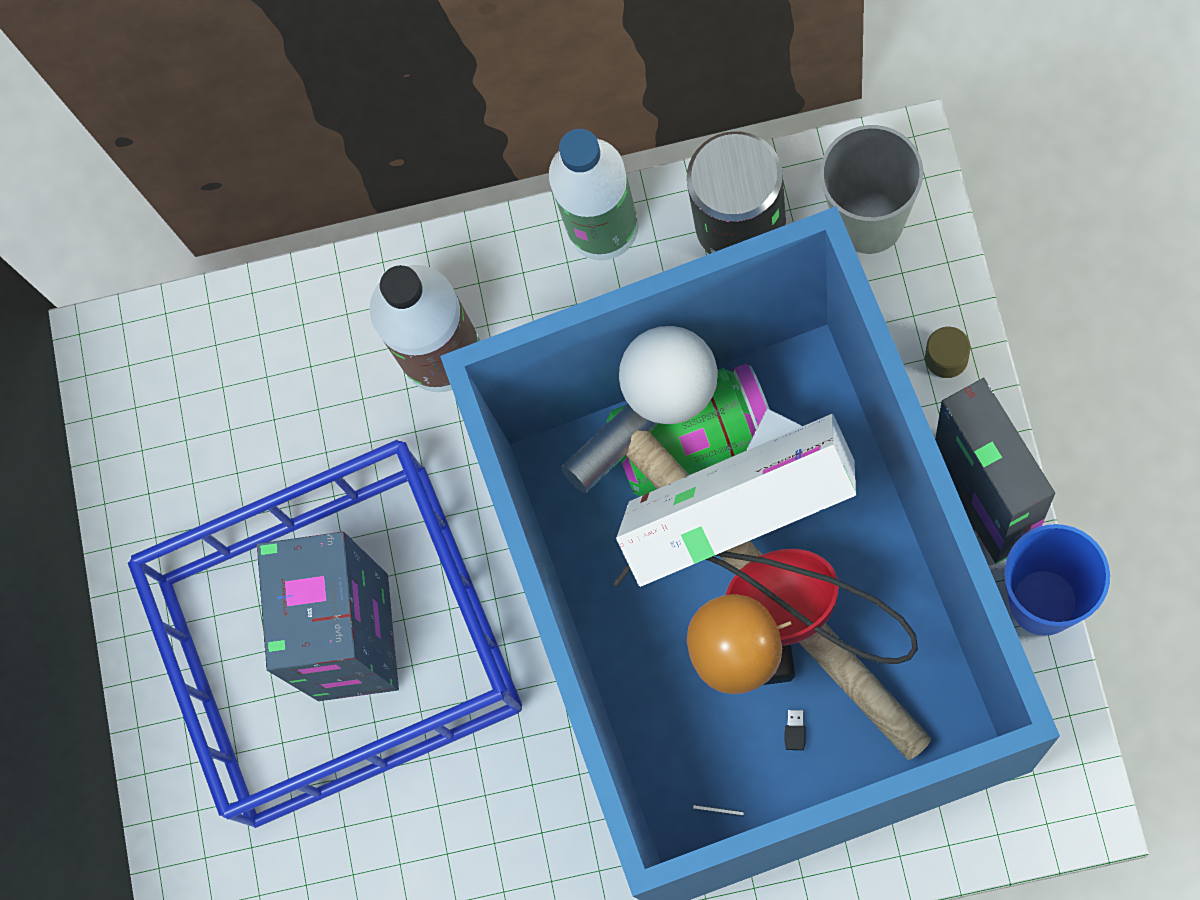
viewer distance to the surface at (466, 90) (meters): 2.24
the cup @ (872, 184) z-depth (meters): 1.74
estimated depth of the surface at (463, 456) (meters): 1.73
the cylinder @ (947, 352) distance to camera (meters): 1.68
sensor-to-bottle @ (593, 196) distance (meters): 1.64
